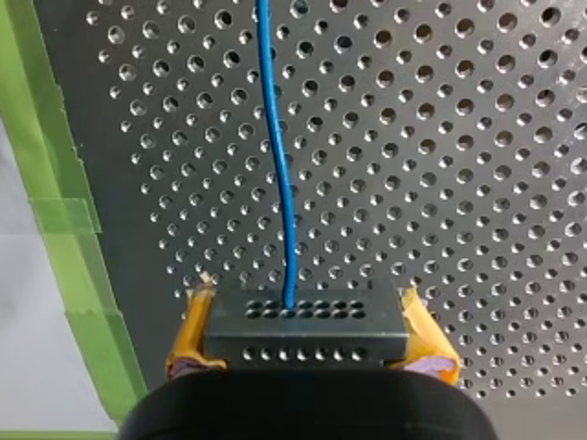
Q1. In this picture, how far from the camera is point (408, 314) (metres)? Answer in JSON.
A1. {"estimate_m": 0.121}

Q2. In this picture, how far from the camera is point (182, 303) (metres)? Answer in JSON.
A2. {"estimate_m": 0.385}

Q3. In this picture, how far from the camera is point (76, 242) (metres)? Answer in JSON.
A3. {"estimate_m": 0.371}

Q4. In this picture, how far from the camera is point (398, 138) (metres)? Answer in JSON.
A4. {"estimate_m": 0.310}

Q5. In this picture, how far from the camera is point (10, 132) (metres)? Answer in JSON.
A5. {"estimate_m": 0.337}

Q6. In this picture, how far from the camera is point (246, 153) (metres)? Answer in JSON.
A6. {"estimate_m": 0.325}

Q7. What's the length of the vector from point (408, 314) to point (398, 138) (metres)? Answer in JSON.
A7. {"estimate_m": 0.203}

